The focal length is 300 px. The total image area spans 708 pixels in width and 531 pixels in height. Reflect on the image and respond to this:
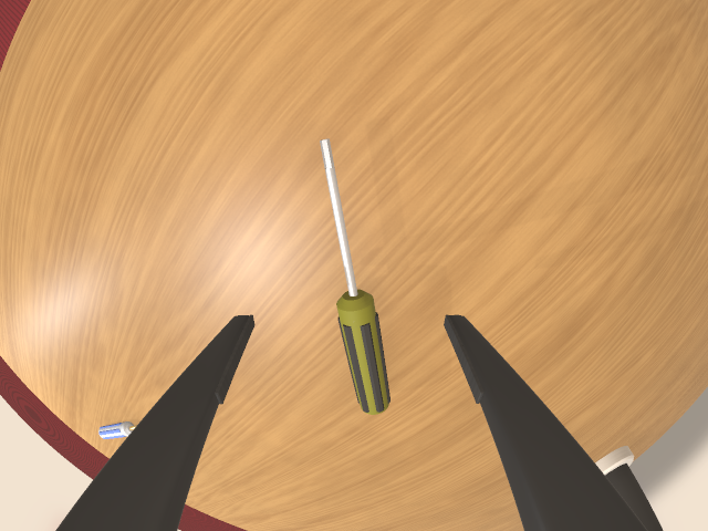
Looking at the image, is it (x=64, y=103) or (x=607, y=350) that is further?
(x=607, y=350)

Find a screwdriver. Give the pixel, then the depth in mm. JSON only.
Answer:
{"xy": [357, 315], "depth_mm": 113}

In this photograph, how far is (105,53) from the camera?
0.080 m

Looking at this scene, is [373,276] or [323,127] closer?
[323,127]

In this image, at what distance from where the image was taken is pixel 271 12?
81 millimetres

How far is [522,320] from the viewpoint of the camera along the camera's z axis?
0.437 ft

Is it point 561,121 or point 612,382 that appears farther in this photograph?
point 612,382

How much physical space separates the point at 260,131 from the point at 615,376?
0.902ft

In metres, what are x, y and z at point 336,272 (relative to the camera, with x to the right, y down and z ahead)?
(-0.007, 0.003, 0.123)

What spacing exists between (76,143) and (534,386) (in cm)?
28.9

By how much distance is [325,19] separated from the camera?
0.274 ft

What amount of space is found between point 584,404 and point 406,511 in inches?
7.59

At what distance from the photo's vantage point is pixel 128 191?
0.107 metres

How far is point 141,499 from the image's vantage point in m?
0.037

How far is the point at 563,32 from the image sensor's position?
0.079 m

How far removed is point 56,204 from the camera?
107 mm

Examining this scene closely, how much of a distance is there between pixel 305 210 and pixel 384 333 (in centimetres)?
6.5

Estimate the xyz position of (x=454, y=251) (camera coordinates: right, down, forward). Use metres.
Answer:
(0.041, -0.006, 0.119)
